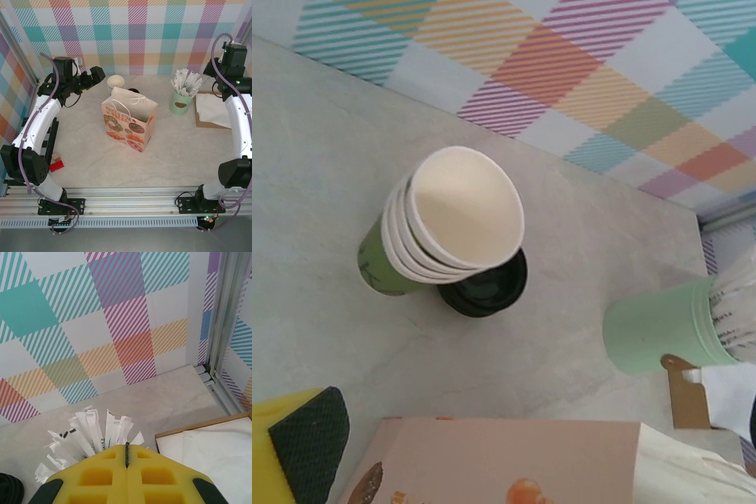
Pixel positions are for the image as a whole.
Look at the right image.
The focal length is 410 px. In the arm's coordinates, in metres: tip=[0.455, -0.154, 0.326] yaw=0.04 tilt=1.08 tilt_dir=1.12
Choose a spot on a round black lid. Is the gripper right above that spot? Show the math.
Round black lid: pixel (485, 289)
Spot straight below the gripper: (274, 435)
Offset right in the image ≈ 0.150 m
Offset up in the image ≈ 0.139 m
Image right, in the arm's axes = (cos(yaw), sin(yaw)) = (cos(0.04), sin(0.04)) = (0.999, 0.040)
Image up, in the arm's axes = (-sin(yaw), cos(yaw)) = (-0.040, 0.999)
Move = offset right * image right + offset up * image up = 0.150 * (0.999, 0.040) + 0.139 * (-0.040, 0.999) = (0.144, 0.145) m
Target = tip + move = (0.455, -0.154) + (0.144, 0.145) = (0.599, -0.009) m
Distance to move = sqrt(0.144^2 + 0.145^2) = 0.204 m
Lined up (within 0.02 m)? 0.204 >= 0.02, so no
